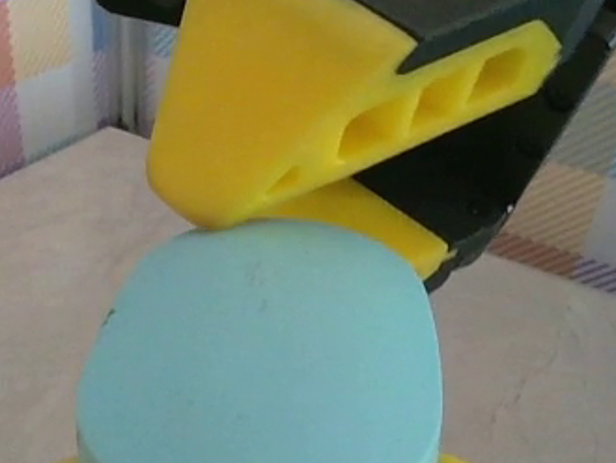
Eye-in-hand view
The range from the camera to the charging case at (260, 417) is 3 in.
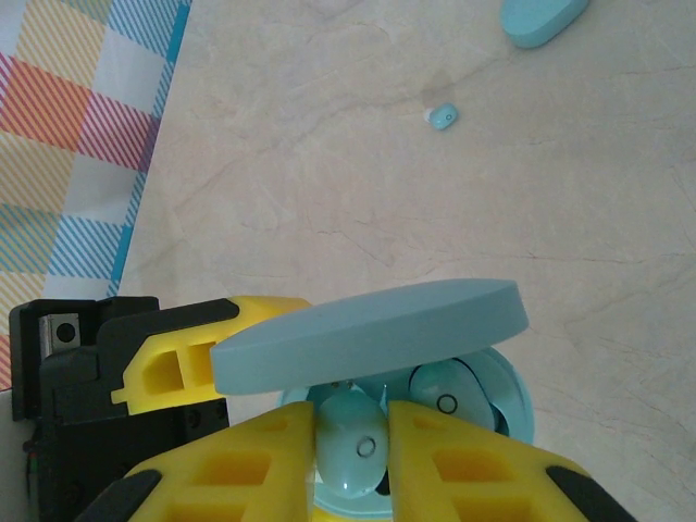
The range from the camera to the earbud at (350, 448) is 3 in.
